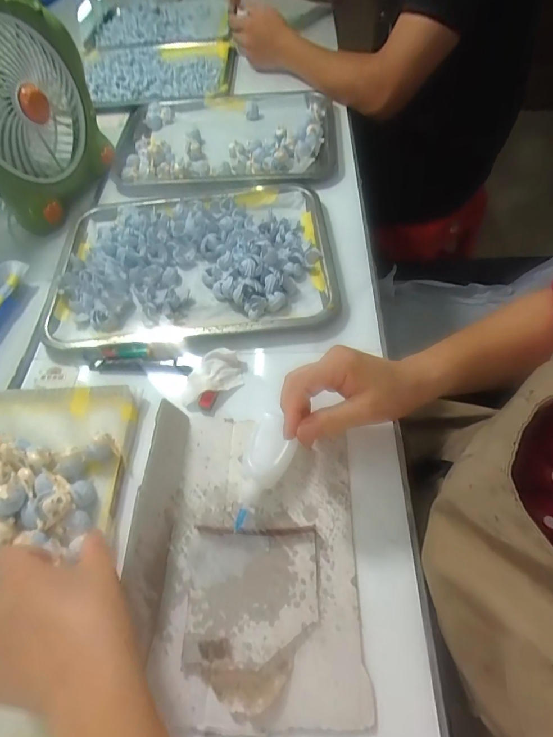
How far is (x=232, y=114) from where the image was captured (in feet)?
2.391

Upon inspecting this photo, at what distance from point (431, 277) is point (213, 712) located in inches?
32.99

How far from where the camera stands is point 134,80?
2.635 ft

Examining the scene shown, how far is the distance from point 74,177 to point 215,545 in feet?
1.843

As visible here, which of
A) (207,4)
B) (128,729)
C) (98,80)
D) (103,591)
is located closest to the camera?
(128,729)

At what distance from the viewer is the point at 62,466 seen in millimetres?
367

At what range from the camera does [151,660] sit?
297mm

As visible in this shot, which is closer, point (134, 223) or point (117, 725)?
point (117, 725)

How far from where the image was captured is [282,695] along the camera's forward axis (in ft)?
0.911

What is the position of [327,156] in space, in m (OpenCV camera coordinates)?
(0.080, -0.333, 0.631)

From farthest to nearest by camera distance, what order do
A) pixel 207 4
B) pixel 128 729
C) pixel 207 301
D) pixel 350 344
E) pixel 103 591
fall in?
pixel 207 4, pixel 207 301, pixel 350 344, pixel 103 591, pixel 128 729

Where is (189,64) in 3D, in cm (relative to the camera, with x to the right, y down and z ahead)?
(-16.9, -59.1, 78.1)

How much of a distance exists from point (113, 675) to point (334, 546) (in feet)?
0.598

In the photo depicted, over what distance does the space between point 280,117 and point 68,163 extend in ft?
1.174

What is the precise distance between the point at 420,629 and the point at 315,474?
5.62 inches

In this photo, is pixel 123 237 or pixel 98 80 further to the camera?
pixel 98 80

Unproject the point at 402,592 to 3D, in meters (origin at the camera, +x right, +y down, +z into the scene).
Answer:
(0.102, 0.183, 0.328)

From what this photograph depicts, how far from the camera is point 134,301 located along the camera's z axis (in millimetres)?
494

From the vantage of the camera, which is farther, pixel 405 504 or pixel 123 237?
pixel 123 237

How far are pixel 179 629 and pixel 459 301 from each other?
2.765 feet

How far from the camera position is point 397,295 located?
888mm

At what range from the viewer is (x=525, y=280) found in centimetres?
87.2

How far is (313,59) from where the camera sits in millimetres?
739
